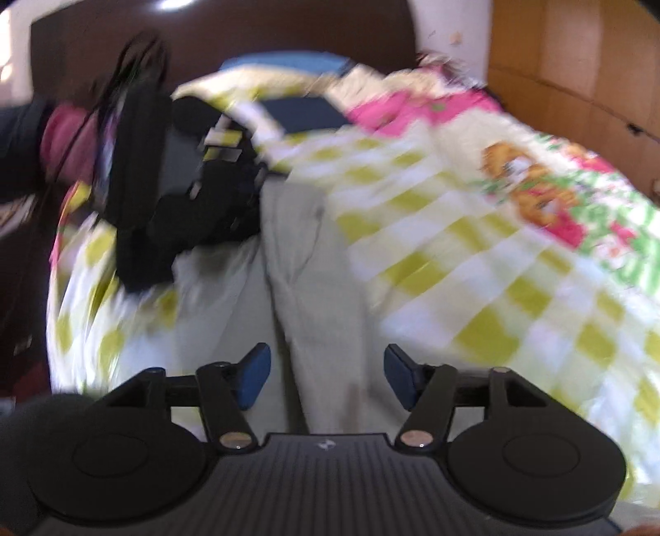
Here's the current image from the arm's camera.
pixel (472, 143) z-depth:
668 mm
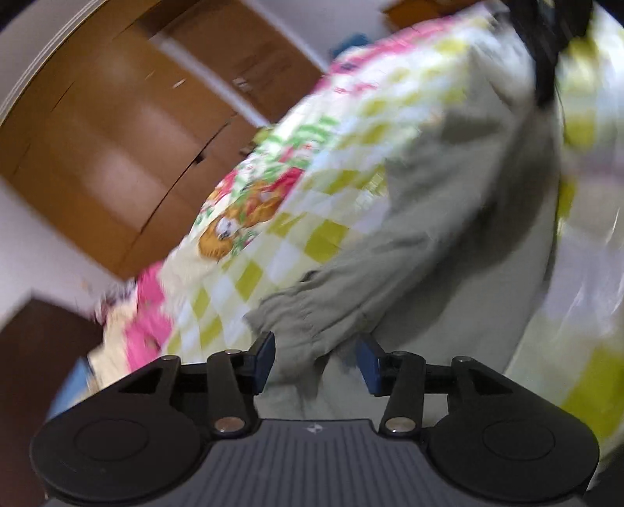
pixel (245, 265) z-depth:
474 mm
